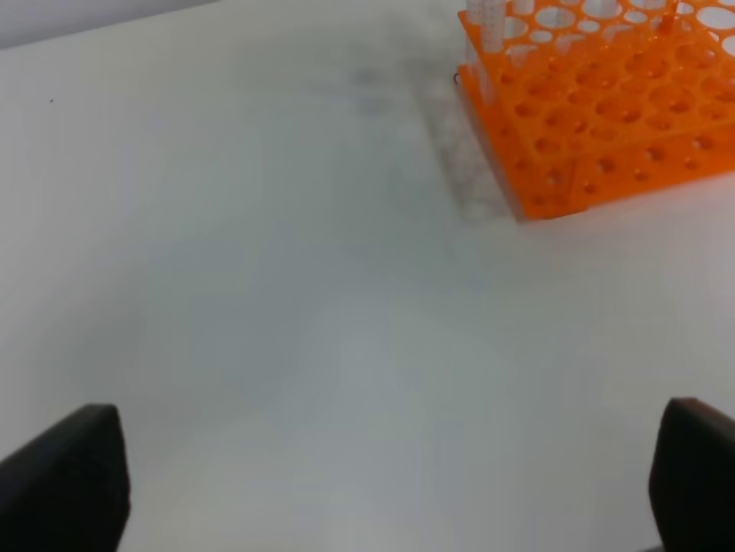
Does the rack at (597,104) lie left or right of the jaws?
right
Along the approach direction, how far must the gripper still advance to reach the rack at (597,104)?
about 352 mm
